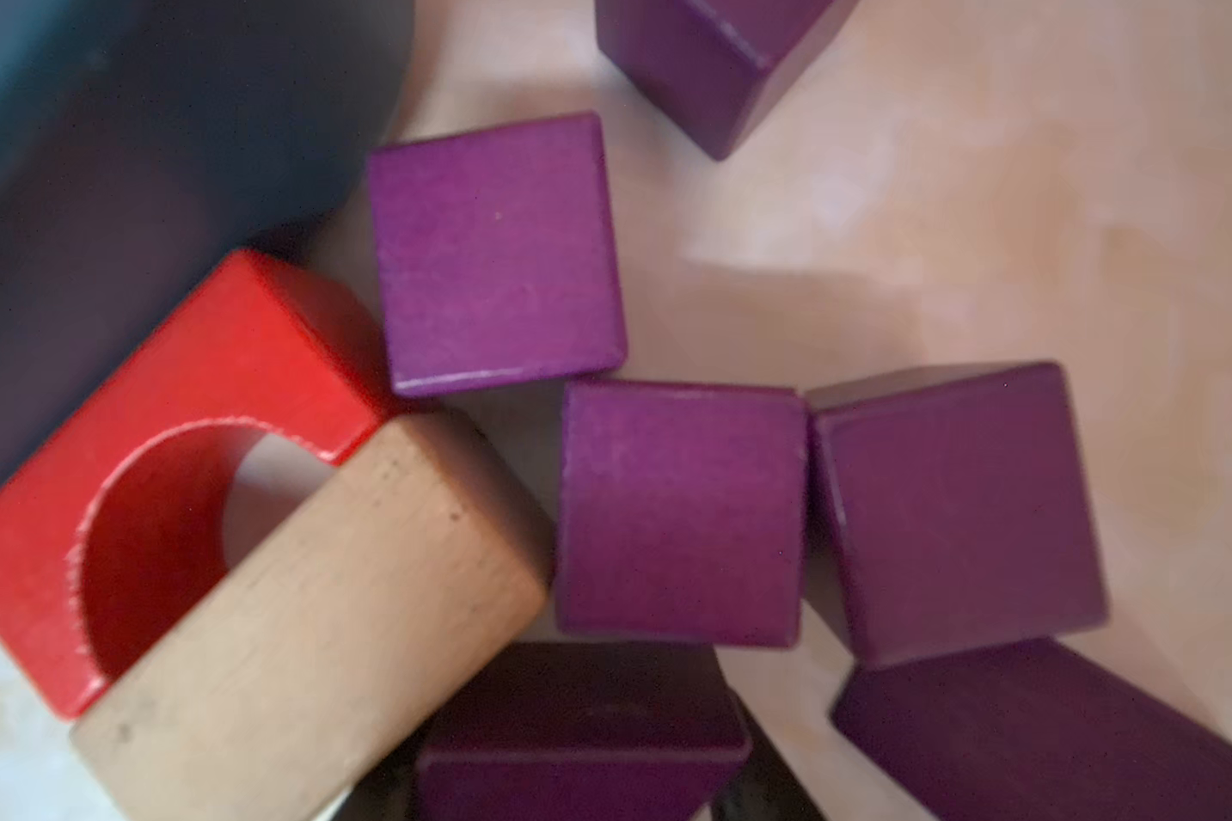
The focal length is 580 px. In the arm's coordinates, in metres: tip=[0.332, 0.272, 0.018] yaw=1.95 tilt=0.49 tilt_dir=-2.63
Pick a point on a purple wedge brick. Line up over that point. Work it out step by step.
Purple wedge brick: pixel (577, 713)
Spot straight below the gripper: (570, 726)
Gap right in the image ≈ 0.002 m
Gap up in the image ≈ 0.010 m
Image right, in the arm's axes = (cos(yaw), sin(yaw)) = (cos(1.95), sin(1.95)) = (-0.370, 0.929)
Image up, in the arm's axes = (-sin(yaw), cos(yaw)) = (-0.929, -0.370)
Move = gap right * image right + gap up * image up = 0.002 * (-0.370, 0.929) + 0.010 * (-0.929, -0.370) = (-0.010, -0.002) m
Goal = tip + move = (0.332, 0.272) + (-0.010, -0.002) = (0.322, 0.270) m
Distance to move = sqrt((-0.010)^2 + (-0.002)^2) = 0.010 m
Lined up before moving (within 0.02 m)? 0.010 < 0.02, so yes
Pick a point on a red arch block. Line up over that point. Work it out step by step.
Red arch block: pixel (167, 469)
Spot straight below the gripper: (570, 726)
Gap right in the image ≈ -0.057 m
Gap up in the image ≈ 0.040 m
Image right, in the arm's axes = (cos(yaw), sin(yaw)) = (cos(1.95), sin(1.95)) = (-0.370, 0.929)
Image up, in the arm's axes = (-sin(yaw), cos(yaw)) = (-0.929, -0.370)
Move = gap right * image right + gap up * image up = -0.057 * (-0.370, 0.929) + 0.040 * (-0.929, -0.370) = (-0.016, -0.068) m
Goal = tip + move = (0.332, 0.272) + (-0.016, -0.068) = (0.316, 0.204) m
Distance to move = sqrt((-0.016)^2 + (-0.068)^2) = 0.070 m
Lined up before moving (within 0.02 m)? 0.070 >= 0.02, so no
